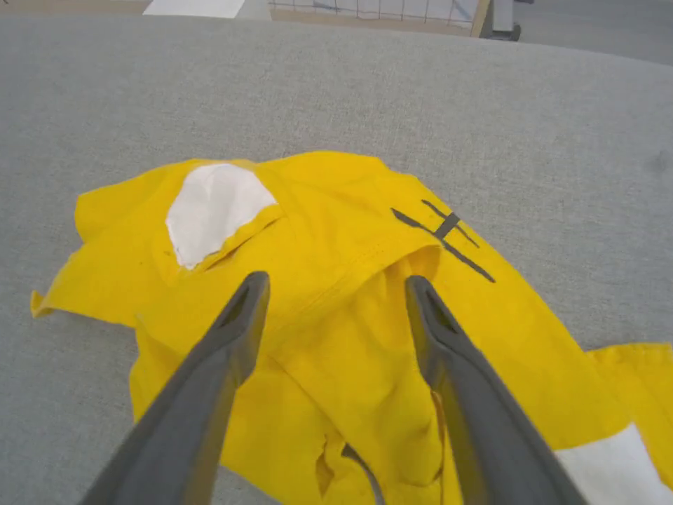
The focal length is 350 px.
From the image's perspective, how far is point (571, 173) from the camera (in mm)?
223

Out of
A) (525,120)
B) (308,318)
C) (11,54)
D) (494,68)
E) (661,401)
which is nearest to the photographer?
(308,318)

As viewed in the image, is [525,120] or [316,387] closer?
[316,387]

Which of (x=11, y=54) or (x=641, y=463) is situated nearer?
(x=641, y=463)

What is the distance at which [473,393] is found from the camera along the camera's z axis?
7.2cm

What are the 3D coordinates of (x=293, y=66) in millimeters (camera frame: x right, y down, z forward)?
(-35, -151, 275)

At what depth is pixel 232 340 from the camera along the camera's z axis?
80 millimetres

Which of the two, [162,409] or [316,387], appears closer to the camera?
[162,409]

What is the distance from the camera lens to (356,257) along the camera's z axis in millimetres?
137

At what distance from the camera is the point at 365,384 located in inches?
5.59

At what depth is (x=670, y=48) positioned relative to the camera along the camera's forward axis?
758 millimetres

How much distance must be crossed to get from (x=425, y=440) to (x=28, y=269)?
253 mm

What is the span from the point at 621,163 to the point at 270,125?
9.33 inches

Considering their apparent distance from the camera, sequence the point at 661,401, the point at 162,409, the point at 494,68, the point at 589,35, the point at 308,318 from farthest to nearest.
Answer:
1. the point at 589,35
2. the point at 494,68
3. the point at 661,401
4. the point at 308,318
5. the point at 162,409

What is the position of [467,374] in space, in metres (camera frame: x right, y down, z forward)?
(0.028, 0.027, 0.076)

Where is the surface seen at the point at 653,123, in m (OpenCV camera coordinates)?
(0.227, -0.093, 0.245)

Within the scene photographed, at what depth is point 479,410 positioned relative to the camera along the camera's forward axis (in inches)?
2.69

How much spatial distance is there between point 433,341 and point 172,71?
30.5 centimetres

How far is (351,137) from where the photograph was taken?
23.7cm

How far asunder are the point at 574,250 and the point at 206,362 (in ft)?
0.685

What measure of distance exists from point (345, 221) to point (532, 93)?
20.6 cm

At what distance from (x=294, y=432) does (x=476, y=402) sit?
0.319 ft

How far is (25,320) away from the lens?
0.197 m
